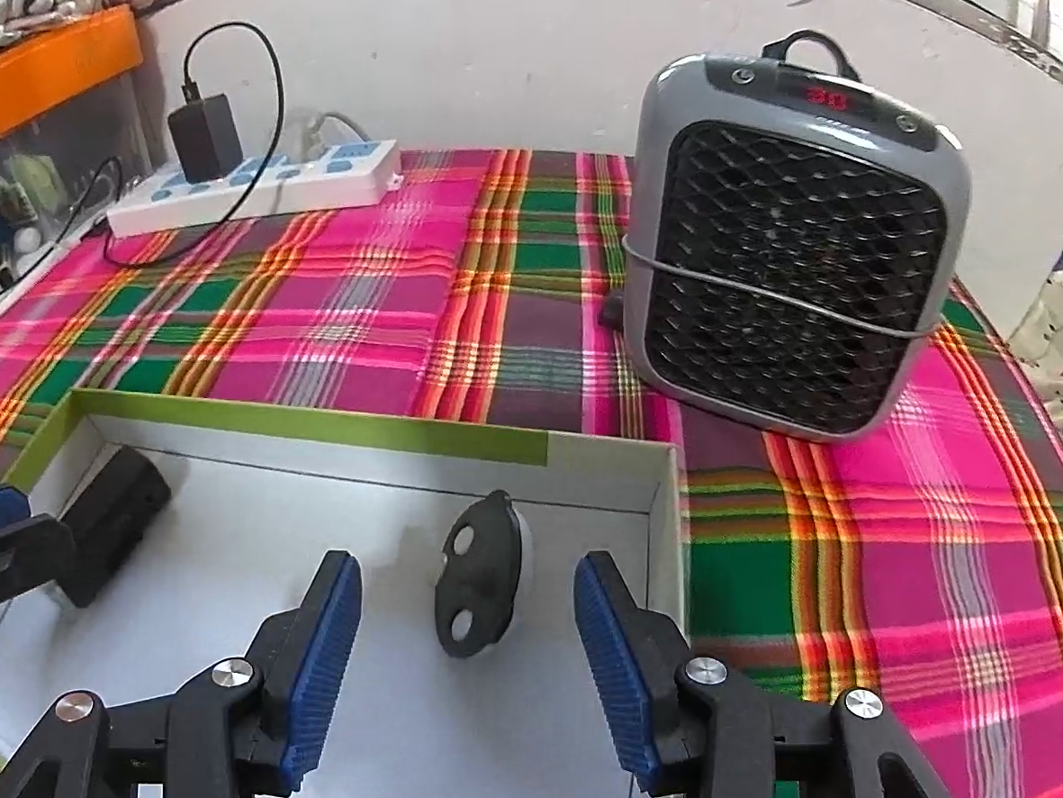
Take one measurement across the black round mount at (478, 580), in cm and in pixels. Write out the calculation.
Physical size ≈ 4.7 cm
Endpoints: (462, 658), (497, 490)
Apparent size = sqrt((497 - 462)^2 + (658 - 490)^2) = 172 px
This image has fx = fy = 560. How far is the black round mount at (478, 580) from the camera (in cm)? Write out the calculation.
Distance from the camera = focal length * physical size / apparent size = 560 * 4.7 / 172 = 15.3 cm
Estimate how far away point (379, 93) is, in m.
0.449
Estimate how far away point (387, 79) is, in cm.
43.8
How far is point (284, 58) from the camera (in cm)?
43.7
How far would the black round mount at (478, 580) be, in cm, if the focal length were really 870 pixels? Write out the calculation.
Distance from the camera = focal length * physical size / apparent size = 870 * 4.7 / 172 = 23.8 cm
